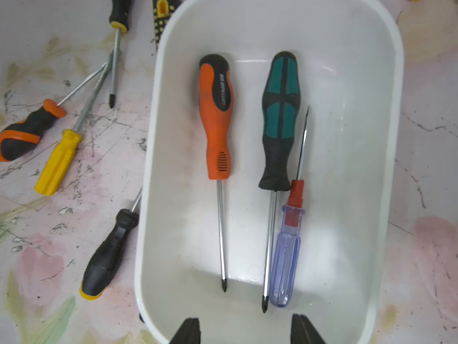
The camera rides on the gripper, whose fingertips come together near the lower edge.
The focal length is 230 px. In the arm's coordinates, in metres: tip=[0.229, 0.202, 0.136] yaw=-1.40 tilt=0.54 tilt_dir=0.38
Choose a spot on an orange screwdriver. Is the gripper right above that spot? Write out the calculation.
Orange screwdriver: pixel (215, 87)
Spot straight below the gripper: (259, 264)
Gap right in the picture ≈ -0.035 m
Gap up in the picture ≈ 0.143 m
Picture right, in the arm's axes = (cos(yaw), sin(yaw)) = (cos(-1.40), sin(-1.40)) = (0.170, -0.985)
Picture up, in the arm's axes = (-sin(yaw), cos(yaw)) = (0.985, 0.170)
Move = gap right × picture right + gap up × picture up = -0.035 × (0.170, -0.985) + 0.143 × (0.985, 0.170) = (0.135, 0.059) m
Target = tip + move = (0.229, 0.202) + (0.135, 0.059) = (0.364, 0.261) m
Distance to move = √(0.135² + 0.059²) = 0.147 m
Lined up (within 0.02 m)? 0.147 ≥ 0.02, so no
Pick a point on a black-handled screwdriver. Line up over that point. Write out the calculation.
Black-handled screwdriver: pixel (104, 262)
Spot straight below the gripper: (259, 264)
Gap right in the picture ≈ -0.145 m
Gap up in the picture ≈ 0.001 m
Picture right, in the arm's axes = (cos(yaw), sin(yaw)) = (cos(-1.40), sin(-1.40)) = (0.170, -0.985)
Picture up, in the arm's axes = (-sin(yaw), cos(yaw)) = (0.985, 0.170)
Move = gap right × picture right + gap up × picture up = -0.145 × (0.170, -0.985) + 0.001 × (0.985, 0.170) = (-0.024, 0.143) m
Target = tip + move = (0.229, 0.202) + (-0.024, 0.143) = (0.205, 0.345) m
Distance to move = √((-0.024)² + 0.143²) = 0.145 m
Already lined up (within 0.02 m)? 0.145 ≥ 0.02, so no
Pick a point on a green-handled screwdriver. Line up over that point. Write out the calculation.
Green-handled screwdriver: pixel (281, 97)
Spot straight below the gripper: (259, 264)
Gap right in the picture ≈ 0.018 m
Gap up in the picture ≈ 0.131 m
Picture right, in the arm's axes = (cos(yaw), sin(yaw)) = (cos(-1.40), sin(-1.40)) = (0.170, -0.985)
Picture up, in the arm's axes = (-sin(yaw), cos(yaw)) = (0.985, 0.170)
Move = gap right × picture right + gap up × picture up = 0.018 × (0.170, -0.985) + 0.131 × (0.985, 0.170) = (0.132, 0.005) m
Target = tip + move = (0.229, 0.202) + (0.132, 0.005) = (0.361, 0.207) m
Distance to move = √(0.132² + 0.005²) = 0.132 m
Already lined up (within 0.02 m)? 0.132 ≥ 0.02, so no
